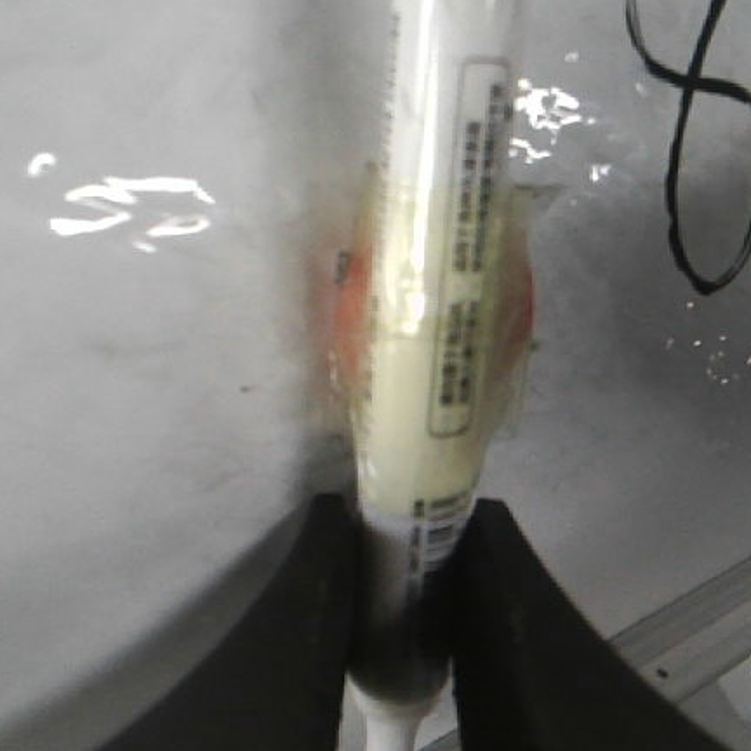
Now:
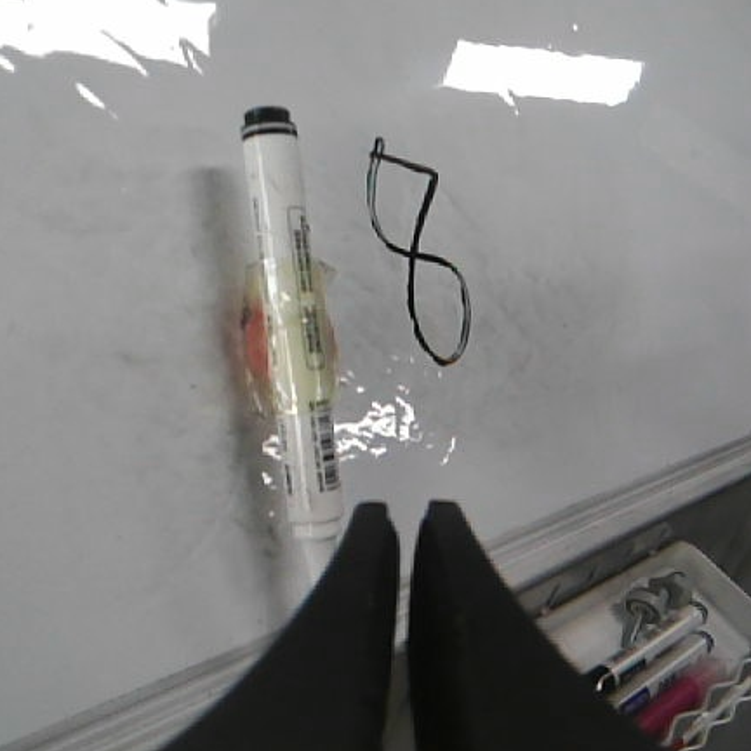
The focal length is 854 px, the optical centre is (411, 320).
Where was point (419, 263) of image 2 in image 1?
[699, 98]
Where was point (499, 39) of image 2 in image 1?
out of view
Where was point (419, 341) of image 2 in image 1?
[675, 253]
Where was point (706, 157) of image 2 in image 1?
out of view
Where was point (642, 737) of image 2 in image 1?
on the gripper
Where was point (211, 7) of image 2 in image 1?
out of view
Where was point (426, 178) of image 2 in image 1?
out of view
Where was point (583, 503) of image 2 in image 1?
out of view
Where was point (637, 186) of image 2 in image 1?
out of view
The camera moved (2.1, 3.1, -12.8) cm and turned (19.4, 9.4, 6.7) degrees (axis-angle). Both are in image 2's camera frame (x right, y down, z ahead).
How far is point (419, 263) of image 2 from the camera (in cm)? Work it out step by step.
Same point in image 1: (699, 98)
Lens distortion: small
With the camera's turn undone = (699, 98) rotated by (-19.4, -9.4, -6.7) degrees = (533, 373)
Shift in x = 533 - 419 = 114 px
Pixels from centre = 533 - 411 = 122 px
Depth = (focal length · move right - pixels from centre · move ahead) / shift = (854 · 2.1 - 122 · (-12.8)) / 114 = (1793.4 - (-1561.6)) / 114 = 3355 / 114 = 29.4 cm
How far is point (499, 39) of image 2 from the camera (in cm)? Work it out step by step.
Same point in image 1: out of view, so can't triangulate
Depth by eye ≈ 33.5 cm
